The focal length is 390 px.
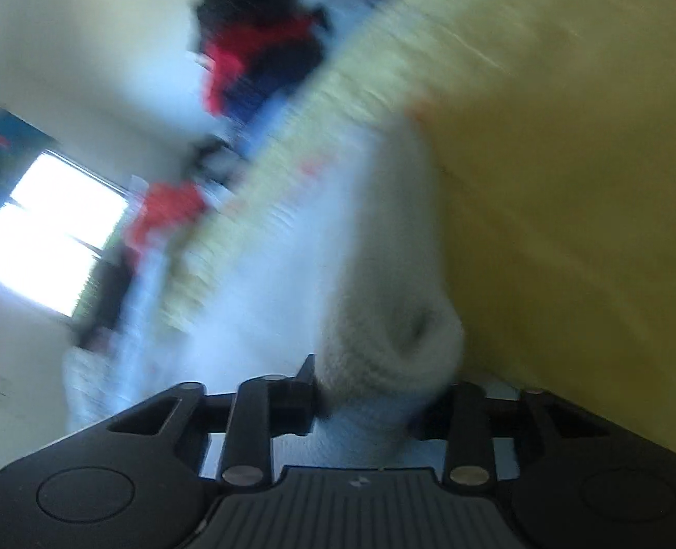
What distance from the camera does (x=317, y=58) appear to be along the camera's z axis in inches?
61.22

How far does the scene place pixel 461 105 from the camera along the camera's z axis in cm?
21.4

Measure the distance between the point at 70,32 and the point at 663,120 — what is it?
3.312 m

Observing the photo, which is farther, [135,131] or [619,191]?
[135,131]

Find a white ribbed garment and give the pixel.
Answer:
(389, 288)

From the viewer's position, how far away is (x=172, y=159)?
2.796m

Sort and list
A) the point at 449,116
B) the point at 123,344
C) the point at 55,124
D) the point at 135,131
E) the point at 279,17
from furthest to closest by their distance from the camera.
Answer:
the point at 135,131
the point at 55,124
the point at 279,17
the point at 123,344
the point at 449,116

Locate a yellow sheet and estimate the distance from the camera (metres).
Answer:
(595,184), 0.117 metres

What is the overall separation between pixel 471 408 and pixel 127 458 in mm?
71

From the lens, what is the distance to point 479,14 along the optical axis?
0.249 meters

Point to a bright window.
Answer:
(52,232)

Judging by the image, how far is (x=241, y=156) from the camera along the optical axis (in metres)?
1.027

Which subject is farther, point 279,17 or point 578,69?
point 279,17

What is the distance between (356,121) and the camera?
0.365m

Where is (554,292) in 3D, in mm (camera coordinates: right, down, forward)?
(75, 7, 119)

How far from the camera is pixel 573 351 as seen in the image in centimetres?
10.4

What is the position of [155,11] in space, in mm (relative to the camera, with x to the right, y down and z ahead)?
(-1220, -1696, 1861)

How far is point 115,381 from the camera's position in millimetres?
740

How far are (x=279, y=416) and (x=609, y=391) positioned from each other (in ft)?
0.306

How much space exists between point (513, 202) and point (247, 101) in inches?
66.72
